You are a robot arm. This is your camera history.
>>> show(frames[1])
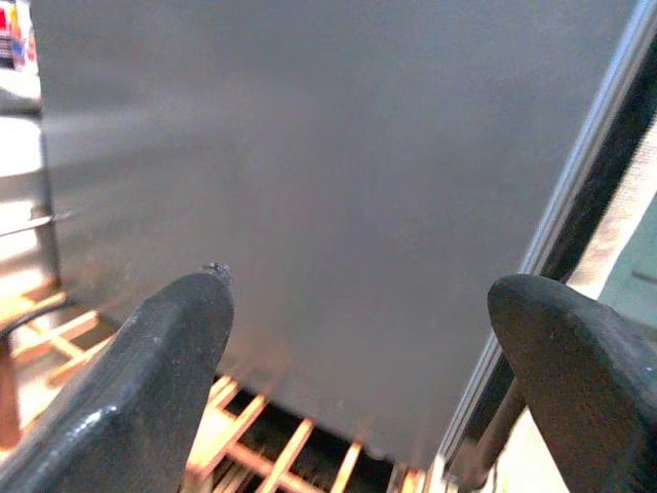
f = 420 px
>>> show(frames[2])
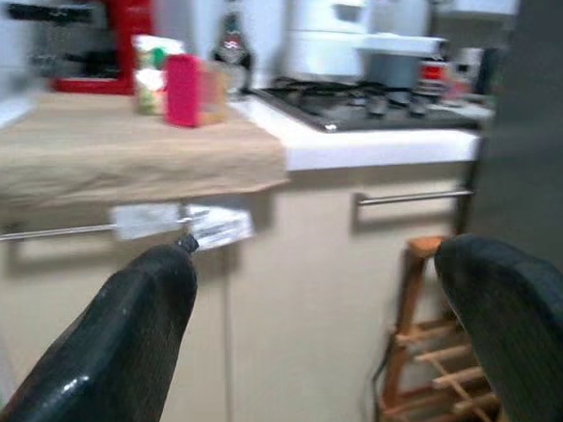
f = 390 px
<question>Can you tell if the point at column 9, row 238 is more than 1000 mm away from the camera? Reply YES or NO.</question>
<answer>NO</answer>
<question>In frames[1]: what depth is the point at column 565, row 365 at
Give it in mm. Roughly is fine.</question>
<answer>72 mm</answer>
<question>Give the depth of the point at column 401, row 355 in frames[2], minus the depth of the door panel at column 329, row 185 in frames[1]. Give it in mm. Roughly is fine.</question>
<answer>411 mm</answer>
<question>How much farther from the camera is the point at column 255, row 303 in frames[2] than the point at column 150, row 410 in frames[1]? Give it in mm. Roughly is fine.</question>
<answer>512 mm</answer>
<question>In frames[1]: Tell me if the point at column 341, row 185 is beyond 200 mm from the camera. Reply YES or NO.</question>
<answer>YES</answer>
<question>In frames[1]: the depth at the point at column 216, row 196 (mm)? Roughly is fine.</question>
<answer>300 mm</answer>
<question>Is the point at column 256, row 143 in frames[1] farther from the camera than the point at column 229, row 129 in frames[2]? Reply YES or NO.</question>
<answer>NO</answer>
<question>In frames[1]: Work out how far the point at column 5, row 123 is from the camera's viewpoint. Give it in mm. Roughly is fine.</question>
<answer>353 mm</answer>
